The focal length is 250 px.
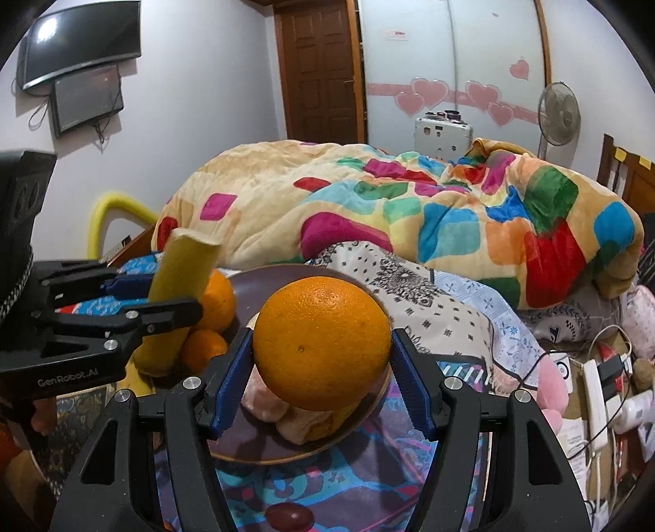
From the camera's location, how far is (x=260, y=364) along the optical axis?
0.10 meters

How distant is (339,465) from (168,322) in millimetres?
130

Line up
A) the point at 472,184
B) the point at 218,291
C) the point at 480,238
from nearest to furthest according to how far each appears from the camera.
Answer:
1. the point at 218,291
2. the point at 480,238
3. the point at 472,184

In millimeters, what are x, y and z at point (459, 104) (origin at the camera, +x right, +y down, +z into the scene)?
(999, -1202, 1321)

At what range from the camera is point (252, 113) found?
1.98 meters

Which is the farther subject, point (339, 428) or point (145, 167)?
point (145, 167)

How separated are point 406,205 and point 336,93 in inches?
89.37

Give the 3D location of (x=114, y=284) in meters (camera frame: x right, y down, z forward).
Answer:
(-0.136, 0.008, 0.127)

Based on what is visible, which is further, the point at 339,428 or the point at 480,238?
the point at 480,238

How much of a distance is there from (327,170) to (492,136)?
1574mm

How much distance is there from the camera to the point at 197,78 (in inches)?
49.05

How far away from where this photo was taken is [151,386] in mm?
142

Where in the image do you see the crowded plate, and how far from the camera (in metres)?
(254, 287), 0.248 metres

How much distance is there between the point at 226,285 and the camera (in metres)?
0.20

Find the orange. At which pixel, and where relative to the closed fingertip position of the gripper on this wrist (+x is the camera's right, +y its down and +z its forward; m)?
(321, 342), offset (0.000, -0.009, -0.035)

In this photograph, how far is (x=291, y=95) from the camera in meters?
2.19

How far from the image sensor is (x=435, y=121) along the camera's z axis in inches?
48.13

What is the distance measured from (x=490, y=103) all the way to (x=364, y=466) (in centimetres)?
209.3

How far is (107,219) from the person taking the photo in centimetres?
91.6
